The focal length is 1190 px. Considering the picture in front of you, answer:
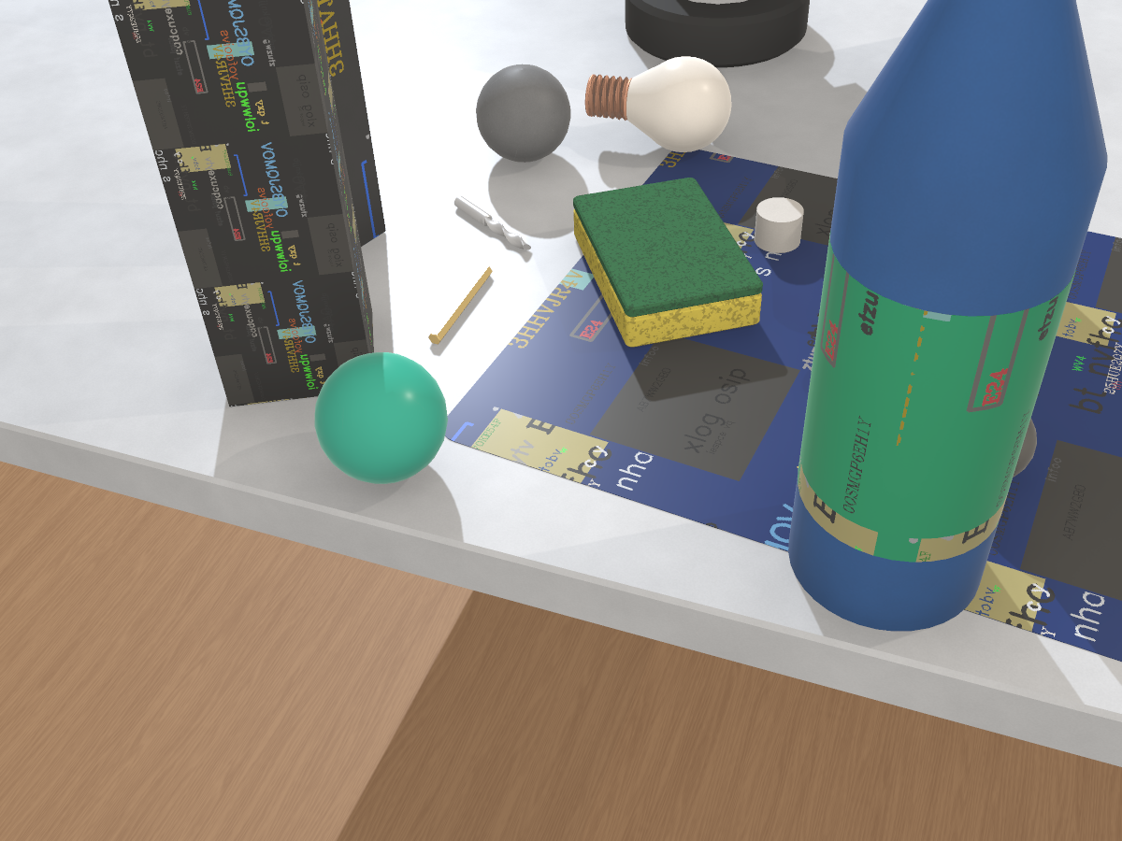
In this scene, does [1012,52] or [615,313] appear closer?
[1012,52]

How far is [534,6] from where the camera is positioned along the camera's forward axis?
0.899 m

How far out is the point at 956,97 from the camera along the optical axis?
1.062 feet

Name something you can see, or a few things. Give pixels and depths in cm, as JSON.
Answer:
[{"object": "bulb", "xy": [667, 102], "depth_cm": 69.0}]

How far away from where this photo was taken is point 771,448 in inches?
20.91

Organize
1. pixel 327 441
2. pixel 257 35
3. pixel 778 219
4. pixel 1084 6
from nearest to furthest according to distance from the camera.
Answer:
pixel 257 35 → pixel 327 441 → pixel 778 219 → pixel 1084 6

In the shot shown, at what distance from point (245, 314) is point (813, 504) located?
264 mm

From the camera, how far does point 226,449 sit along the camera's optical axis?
1.786 ft

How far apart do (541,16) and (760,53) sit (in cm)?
17.7

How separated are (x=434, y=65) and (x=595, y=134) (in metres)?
0.151

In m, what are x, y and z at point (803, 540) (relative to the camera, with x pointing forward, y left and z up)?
(0.458, -0.093, -0.046)

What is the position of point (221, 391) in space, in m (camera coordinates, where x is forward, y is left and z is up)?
(0.575, 0.164, 0.014)

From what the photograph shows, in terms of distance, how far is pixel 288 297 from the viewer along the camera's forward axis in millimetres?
529

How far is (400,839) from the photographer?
4.261ft

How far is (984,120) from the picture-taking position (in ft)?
1.057

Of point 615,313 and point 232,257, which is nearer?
point 232,257

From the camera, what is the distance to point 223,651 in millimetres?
1497

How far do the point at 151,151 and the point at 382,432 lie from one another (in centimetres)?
37.0
